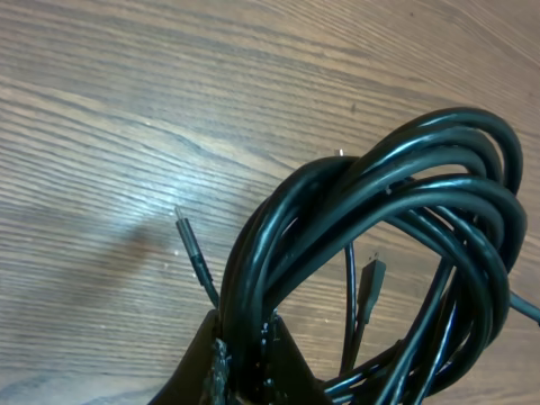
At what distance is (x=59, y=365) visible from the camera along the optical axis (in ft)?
0.658

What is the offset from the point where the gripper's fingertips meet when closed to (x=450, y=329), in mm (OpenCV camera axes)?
(62, 6, 21)

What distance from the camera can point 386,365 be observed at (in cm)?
13.3

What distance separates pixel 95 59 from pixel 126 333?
174 mm

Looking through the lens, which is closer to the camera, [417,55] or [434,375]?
[434,375]

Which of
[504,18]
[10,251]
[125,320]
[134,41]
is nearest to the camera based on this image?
[10,251]

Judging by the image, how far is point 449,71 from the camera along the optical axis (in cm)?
38.2

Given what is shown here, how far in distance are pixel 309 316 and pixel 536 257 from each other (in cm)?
29.5

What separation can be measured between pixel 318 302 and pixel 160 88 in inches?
7.63

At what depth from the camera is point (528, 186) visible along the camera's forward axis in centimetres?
42.0

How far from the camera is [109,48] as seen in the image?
9.16 inches

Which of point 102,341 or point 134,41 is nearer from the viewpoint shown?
point 102,341

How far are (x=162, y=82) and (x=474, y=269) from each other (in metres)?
0.218

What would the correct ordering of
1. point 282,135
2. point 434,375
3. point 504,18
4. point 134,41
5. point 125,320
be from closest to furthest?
point 434,375 → point 125,320 → point 134,41 → point 282,135 → point 504,18

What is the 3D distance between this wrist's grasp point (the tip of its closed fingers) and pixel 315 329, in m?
0.197

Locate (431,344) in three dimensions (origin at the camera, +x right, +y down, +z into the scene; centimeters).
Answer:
(5.2, 4.6, 12.1)

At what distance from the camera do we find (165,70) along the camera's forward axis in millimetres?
248

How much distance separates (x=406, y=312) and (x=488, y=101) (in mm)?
252

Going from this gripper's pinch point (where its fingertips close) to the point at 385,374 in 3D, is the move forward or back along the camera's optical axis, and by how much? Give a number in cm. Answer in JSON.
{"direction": "forward", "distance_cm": 3.6}

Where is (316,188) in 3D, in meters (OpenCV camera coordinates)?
(0.010, -0.003, 0.079)

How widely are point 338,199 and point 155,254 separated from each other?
0.182m

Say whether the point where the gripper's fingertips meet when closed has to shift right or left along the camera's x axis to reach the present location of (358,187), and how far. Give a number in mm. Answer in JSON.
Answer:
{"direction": "right", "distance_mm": 23}

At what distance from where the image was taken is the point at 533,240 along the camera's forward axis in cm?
41.4

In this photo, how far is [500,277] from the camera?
4.05 inches

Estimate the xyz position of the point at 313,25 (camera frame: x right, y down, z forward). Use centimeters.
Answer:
(3.6, -15.0, 31.0)

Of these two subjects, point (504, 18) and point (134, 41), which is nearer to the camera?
point (134, 41)

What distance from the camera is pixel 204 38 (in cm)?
26.4
